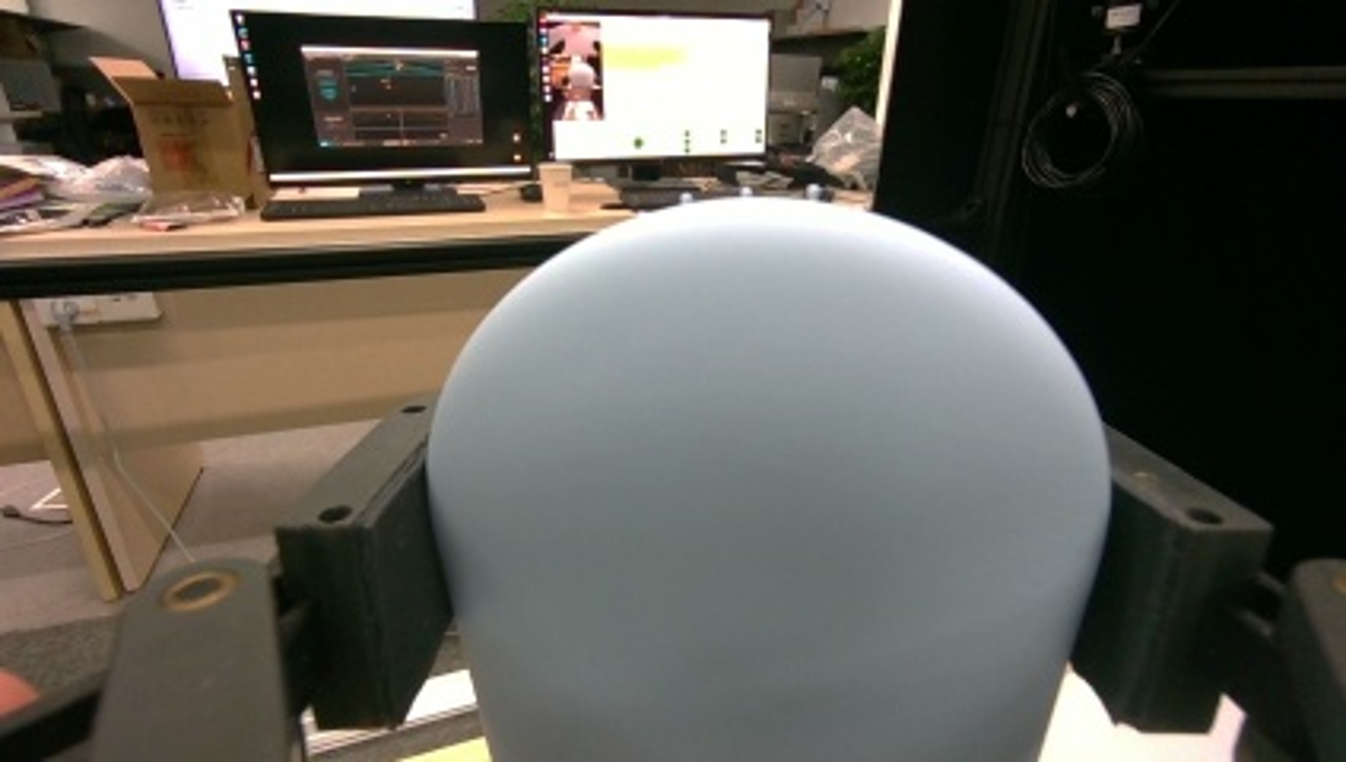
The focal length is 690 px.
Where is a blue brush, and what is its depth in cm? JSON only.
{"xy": [769, 490], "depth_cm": 6.6}
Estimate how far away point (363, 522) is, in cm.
6.9
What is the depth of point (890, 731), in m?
0.07
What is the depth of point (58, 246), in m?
0.91
